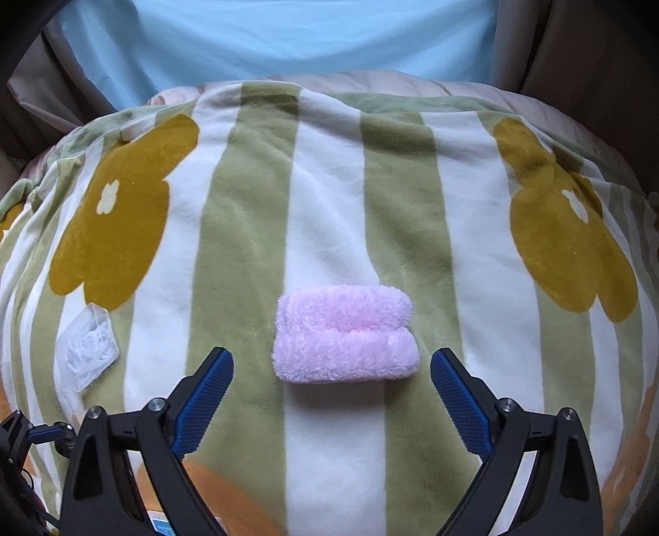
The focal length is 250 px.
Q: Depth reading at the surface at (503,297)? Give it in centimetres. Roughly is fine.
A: 15 centimetres.
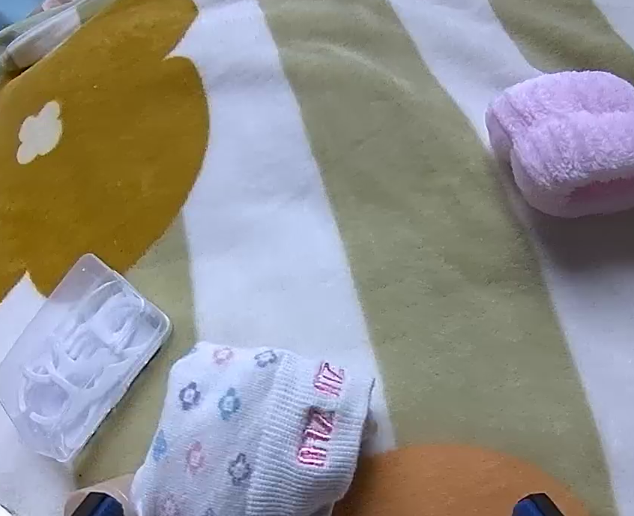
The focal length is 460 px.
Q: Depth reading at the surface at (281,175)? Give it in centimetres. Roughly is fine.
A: 19 centimetres.
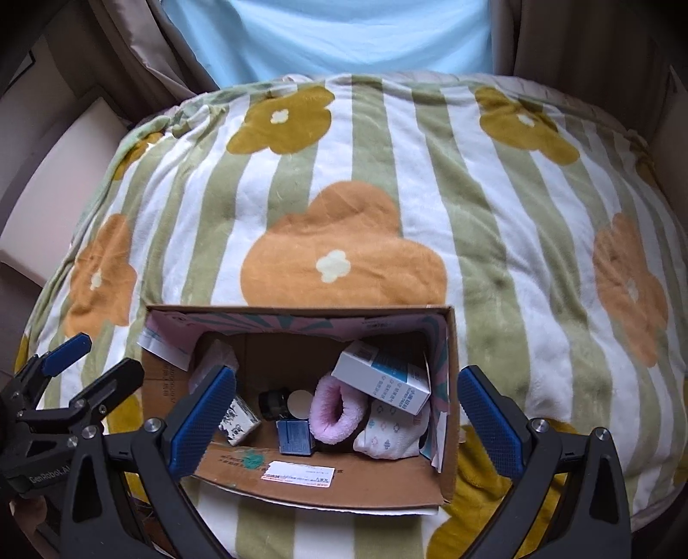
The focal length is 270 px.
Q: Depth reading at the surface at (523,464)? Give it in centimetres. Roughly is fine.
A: 5 centimetres.
